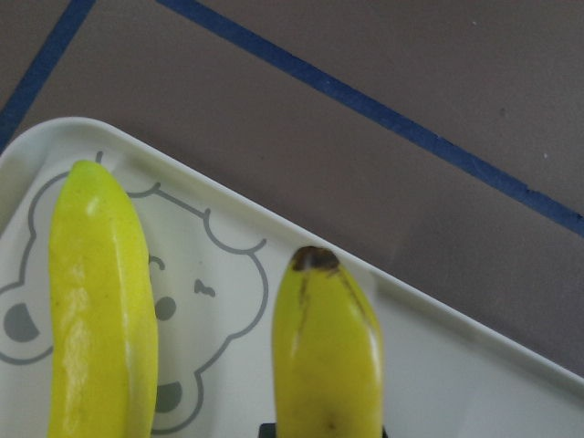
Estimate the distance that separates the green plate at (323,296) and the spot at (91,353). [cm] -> I don't see any green plate in this image.
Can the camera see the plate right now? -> yep
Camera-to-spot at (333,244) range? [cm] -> 20.2 centimetres
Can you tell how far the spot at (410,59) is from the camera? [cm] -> 21.4 centimetres
